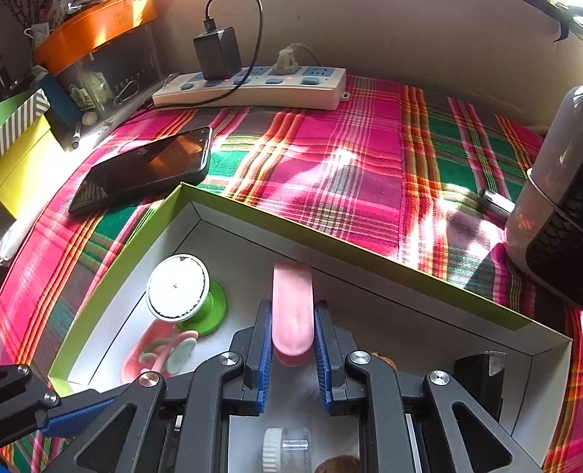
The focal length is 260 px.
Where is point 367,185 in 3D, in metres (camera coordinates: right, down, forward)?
(0.055, -0.037, 0.180)

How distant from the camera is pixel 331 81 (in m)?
0.238

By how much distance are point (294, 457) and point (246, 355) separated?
0.149 ft

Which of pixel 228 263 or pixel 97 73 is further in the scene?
pixel 97 73

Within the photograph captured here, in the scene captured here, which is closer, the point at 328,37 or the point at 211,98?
the point at 211,98

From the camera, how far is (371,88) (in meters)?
0.280

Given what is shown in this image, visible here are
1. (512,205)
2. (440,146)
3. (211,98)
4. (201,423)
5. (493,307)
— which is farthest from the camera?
(211,98)

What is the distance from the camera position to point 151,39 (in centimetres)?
34.4

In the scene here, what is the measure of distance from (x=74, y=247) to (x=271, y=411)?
21.5 centimetres

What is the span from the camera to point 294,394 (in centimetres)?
10.7

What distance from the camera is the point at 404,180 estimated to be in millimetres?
182

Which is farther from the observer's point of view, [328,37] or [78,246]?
[328,37]

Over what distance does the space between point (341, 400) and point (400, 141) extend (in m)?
0.216

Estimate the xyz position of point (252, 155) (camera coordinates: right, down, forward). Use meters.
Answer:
(-0.032, -0.067, 0.208)

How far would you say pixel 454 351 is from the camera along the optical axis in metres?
0.106

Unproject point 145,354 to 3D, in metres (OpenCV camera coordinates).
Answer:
(-0.073, 0.059, 0.106)

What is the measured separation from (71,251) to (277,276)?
0.202 meters

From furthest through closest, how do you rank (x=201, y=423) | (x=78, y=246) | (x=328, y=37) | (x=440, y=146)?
(x=328, y=37), (x=440, y=146), (x=78, y=246), (x=201, y=423)

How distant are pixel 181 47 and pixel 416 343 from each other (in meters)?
0.580

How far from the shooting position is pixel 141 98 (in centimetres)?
37.2

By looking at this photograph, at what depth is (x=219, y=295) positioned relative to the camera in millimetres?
135

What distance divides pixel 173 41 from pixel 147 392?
571mm

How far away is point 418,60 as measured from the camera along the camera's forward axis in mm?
275
